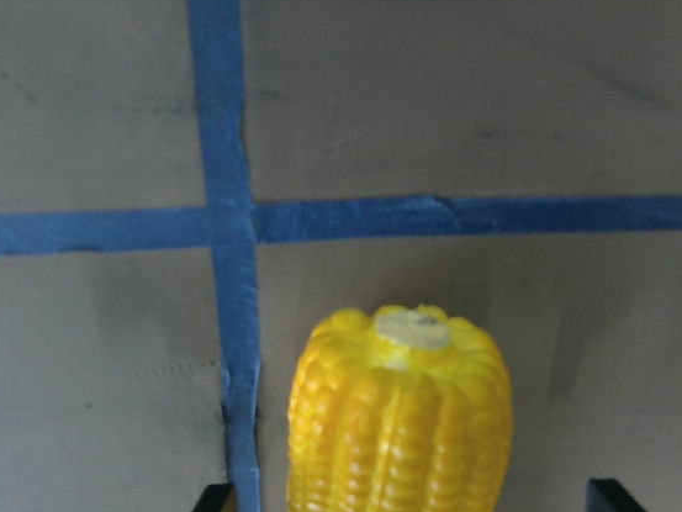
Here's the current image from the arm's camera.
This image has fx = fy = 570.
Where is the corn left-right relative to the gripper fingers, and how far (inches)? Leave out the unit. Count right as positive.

-0.2

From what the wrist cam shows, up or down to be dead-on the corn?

up

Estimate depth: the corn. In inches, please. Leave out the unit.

4.5

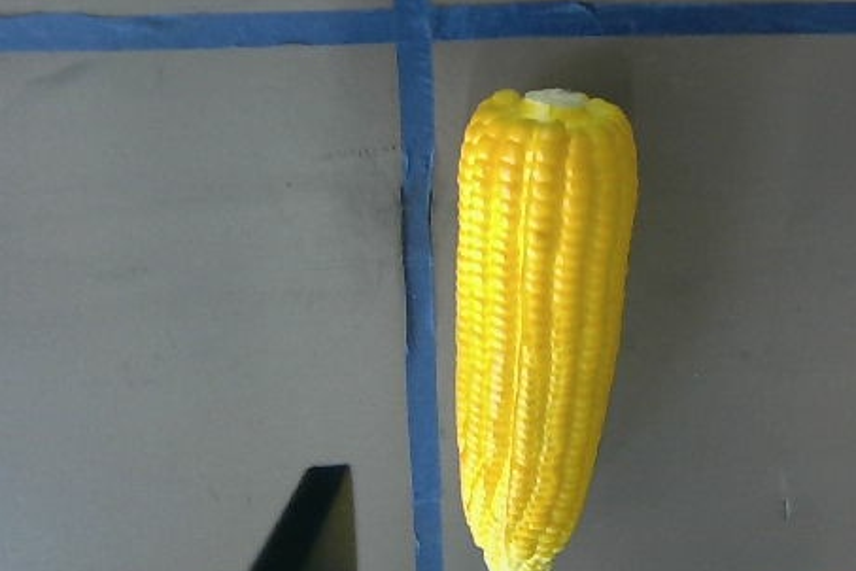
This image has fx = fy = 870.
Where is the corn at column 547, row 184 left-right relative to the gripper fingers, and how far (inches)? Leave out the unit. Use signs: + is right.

-0.5

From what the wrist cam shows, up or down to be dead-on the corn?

up

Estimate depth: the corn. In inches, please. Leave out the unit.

8.9

